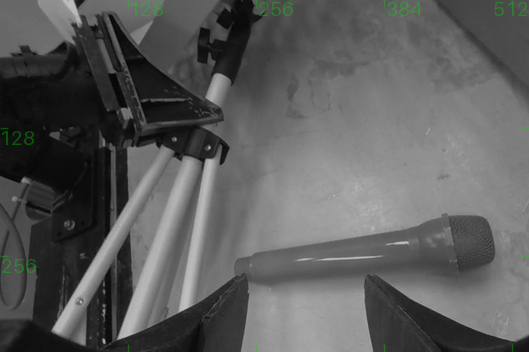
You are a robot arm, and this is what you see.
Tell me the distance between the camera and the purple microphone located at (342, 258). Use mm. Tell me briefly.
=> 310 mm or so.
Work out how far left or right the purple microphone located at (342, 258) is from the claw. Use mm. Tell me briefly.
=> Best guess: 31 mm to the right.
